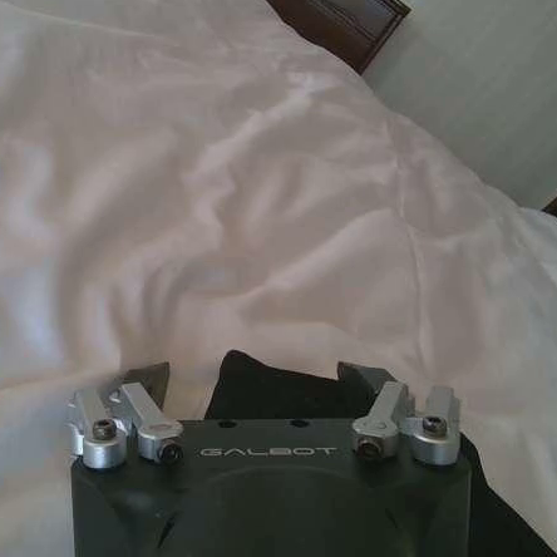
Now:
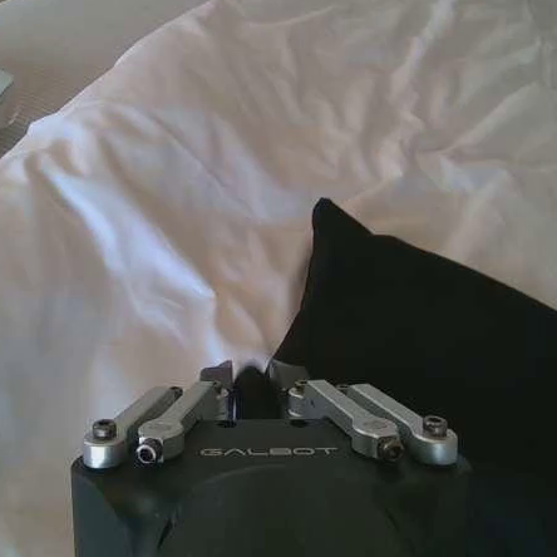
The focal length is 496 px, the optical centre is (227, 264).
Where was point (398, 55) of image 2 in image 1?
[225, 124]
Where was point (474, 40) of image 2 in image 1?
[328, 139]
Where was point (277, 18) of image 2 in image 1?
[44, 7]
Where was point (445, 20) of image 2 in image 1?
[300, 107]
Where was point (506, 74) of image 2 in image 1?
[358, 188]
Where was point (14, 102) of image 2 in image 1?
out of view
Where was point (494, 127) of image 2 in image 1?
[334, 259]
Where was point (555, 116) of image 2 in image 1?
[410, 259]
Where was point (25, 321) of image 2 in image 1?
out of view
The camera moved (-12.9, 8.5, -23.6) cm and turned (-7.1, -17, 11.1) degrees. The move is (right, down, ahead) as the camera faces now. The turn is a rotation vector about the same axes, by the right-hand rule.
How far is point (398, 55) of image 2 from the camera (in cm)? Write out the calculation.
Same point in image 1: (225, 124)
Lens distortion: small
Without the rotation = (225, 124) rotated by (7.1, 17, -11.1) degrees = (343, 37)
Parallax in x = 343 - 398 = -55 px
Pixels from centre = 343 - 227 = 116 px
Depth = (focal length · move right - pixels from centre · move ahead) / parallax = (496 · (-12.9) - 116 · (-23.6)) / (-55) = (-6398.4 - (-2737.6)) / (-55) = -3660.8 / (-55) = 66.6 cm
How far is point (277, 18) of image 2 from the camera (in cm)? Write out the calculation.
Same point in image 1: (44, 7)
Lens distortion: small
Without the rotation = (44, 7) rotated by (7.1, 17, -11.1) degrees = (141, -26)
Parallax in x = 141 - 277 = -136 px
Pixels from centre = 141 - 227 = -86 px
Depth = (focal length · move right - pixels from centre · move ahead) / parallax = (496 · (-12.9) - (-86) · (-23.6)) / (-136) = (-6398.4 - 2029.6) / (-136) = -8428 / (-136) = 62.0 cm
